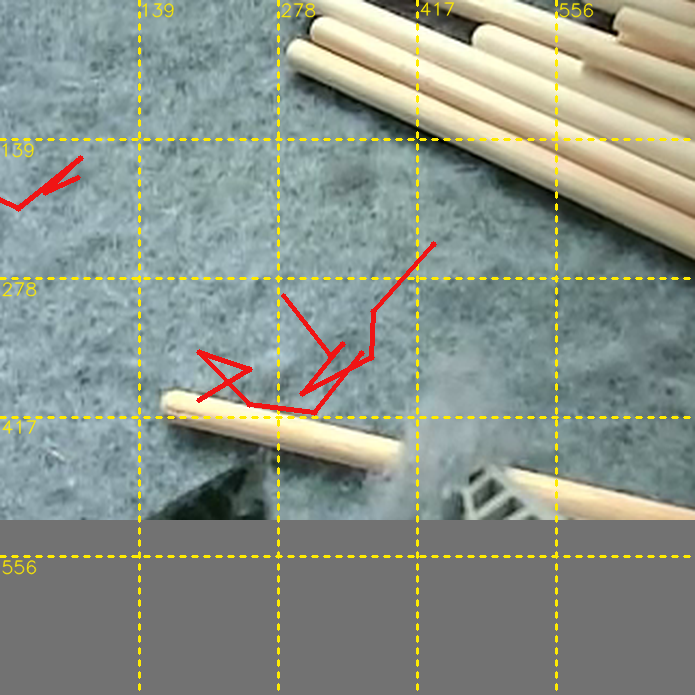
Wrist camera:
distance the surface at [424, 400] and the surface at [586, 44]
Best guess: 67 millimeters.
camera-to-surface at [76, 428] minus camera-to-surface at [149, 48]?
Around -27 millimeters, I think.
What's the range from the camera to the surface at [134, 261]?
I'd estimate 180 millimeters.
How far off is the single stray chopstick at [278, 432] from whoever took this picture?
Its depth is about 160 millimeters.
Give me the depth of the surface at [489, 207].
Looks like 172 millimeters.
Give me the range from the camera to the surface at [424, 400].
162 millimeters or so.
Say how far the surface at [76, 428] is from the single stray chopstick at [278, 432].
Looks like 38 millimeters.
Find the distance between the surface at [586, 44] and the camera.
It's roughly 173 millimeters from the lens.
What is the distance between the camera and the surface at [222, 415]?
Looks like 162 millimeters.
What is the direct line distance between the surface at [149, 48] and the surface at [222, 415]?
About 79 millimeters apart.
